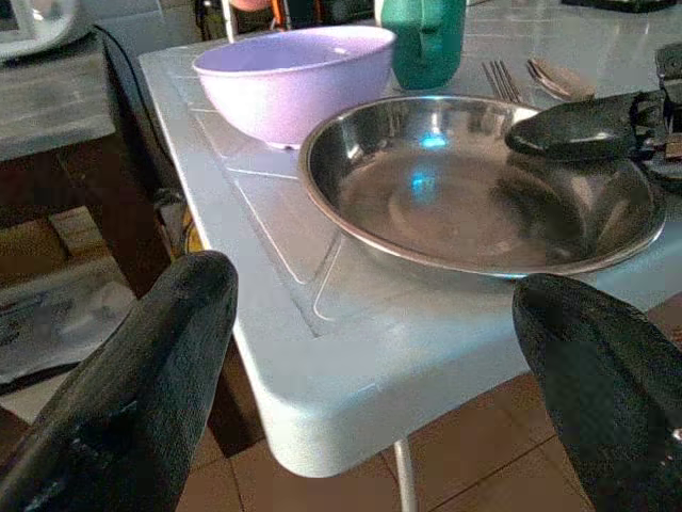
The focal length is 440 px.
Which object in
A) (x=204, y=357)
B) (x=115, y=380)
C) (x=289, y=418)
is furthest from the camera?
(x=289, y=418)

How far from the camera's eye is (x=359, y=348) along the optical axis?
15.8 cm

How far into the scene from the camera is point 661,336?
0.230 ft

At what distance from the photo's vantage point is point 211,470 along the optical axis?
0.860 m

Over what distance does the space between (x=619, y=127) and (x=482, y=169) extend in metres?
0.072

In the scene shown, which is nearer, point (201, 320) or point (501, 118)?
point (201, 320)

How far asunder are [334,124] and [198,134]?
17.3cm

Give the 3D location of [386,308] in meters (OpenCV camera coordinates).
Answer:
(0.016, 0.021, 0.173)

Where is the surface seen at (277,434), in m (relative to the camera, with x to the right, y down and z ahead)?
(-0.025, 0.066, 0.158)

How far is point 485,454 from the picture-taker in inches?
33.38

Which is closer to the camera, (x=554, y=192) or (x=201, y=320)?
(x=201, y=320)

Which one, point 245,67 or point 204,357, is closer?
point 204,357

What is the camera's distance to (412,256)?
154 mm

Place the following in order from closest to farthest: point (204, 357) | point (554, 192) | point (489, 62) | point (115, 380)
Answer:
1. point (115, 380)
2. point (204, 357)
3. point (554, 192)
4. point (489, 62)

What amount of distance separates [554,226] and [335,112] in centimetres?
14.4

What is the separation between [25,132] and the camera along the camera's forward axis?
412 millimetres

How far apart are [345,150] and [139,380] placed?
206mm

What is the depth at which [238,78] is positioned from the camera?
0.255 meters

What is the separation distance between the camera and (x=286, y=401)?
146 millimetres

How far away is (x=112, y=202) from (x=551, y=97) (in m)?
0.453

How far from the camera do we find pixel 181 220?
955mm

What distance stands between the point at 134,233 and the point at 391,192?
38.9cm

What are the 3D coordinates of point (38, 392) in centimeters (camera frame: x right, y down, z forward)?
(-58.3, 26.0, 81.4)
